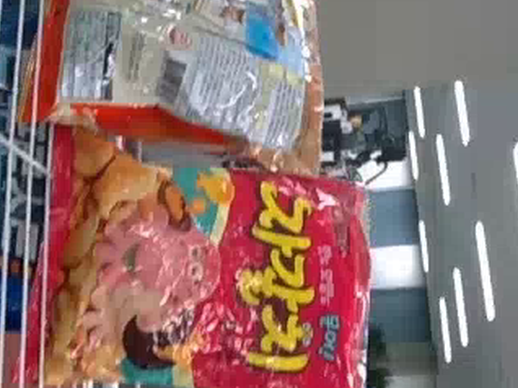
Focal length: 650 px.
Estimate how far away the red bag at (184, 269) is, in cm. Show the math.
True span ≈ 21.9 cm
Opposite edges: (46, 254), (366, 290)
Span in pixels = √((366 − 46)² + (290 − 254)²) = 322 px
Distance from the camera = focal length × true span / span in pixels = 650 × 21.9 / 322 = 44.2 cm
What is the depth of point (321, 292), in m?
0.431
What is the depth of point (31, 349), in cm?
38.8
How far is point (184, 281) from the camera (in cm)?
40.0
